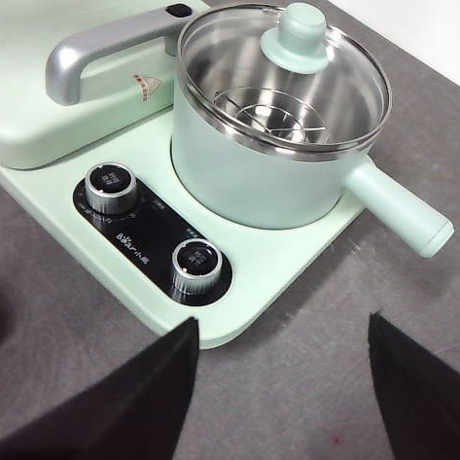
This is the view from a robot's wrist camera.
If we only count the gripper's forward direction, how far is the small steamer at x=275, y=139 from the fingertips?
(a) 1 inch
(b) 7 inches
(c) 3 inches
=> (b)
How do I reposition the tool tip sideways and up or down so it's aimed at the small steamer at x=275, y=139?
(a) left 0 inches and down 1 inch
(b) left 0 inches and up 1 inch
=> (b)
